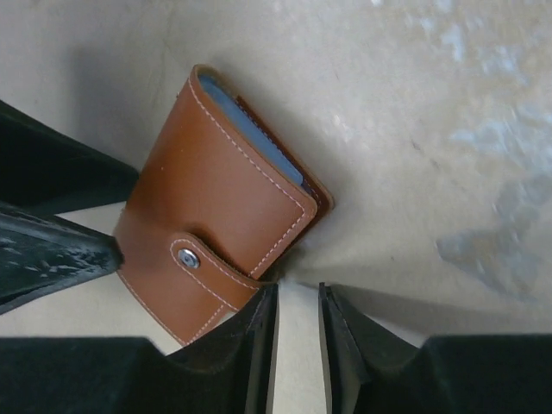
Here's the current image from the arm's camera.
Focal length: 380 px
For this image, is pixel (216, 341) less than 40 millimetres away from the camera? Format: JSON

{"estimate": false}

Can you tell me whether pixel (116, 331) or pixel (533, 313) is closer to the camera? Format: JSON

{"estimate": "pixel (533, 313)"}

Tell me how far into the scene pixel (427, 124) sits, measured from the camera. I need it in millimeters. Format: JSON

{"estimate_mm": 116}

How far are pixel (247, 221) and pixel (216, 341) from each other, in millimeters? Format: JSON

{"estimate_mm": 58}

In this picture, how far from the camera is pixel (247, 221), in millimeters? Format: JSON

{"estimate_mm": 134}

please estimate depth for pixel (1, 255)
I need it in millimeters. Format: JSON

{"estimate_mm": 128}

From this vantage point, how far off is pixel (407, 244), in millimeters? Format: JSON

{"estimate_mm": 129}

